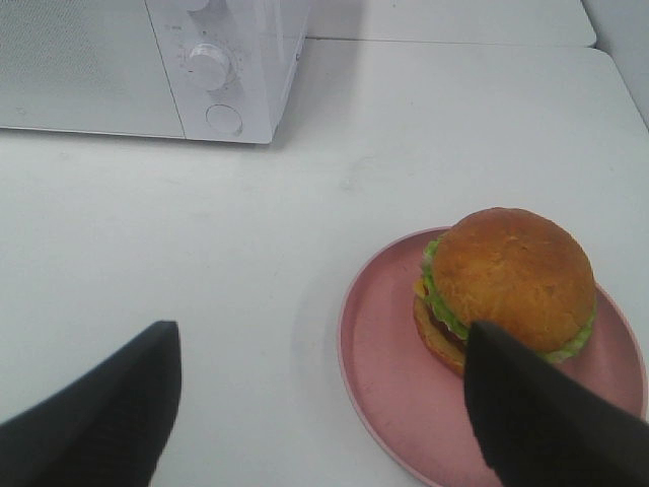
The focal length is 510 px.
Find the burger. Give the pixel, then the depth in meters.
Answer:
(507, 279), 0.296 meters

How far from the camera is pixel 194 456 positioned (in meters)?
0.335

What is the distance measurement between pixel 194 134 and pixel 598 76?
0.480 m

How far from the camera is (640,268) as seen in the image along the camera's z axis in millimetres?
425

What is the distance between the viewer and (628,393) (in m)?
0.337

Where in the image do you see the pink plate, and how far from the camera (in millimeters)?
[385,376], 363 millimeters

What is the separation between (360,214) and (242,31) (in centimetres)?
19.1

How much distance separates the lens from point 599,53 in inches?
25.52

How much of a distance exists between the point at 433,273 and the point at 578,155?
0.278m

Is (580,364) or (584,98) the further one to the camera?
(584,98)

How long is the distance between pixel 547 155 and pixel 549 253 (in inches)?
10.17

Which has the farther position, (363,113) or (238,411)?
(363,113)

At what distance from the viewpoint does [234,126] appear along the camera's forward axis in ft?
1.687

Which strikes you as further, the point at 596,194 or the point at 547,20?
the point at 547,20

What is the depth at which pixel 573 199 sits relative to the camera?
1.575 ft

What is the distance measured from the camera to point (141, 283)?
430 millimetres

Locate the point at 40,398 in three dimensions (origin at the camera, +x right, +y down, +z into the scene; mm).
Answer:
(-204, 124, 365)

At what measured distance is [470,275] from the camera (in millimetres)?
307

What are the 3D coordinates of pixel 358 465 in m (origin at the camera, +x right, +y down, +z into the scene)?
(0.021, 0.154, 0.327)
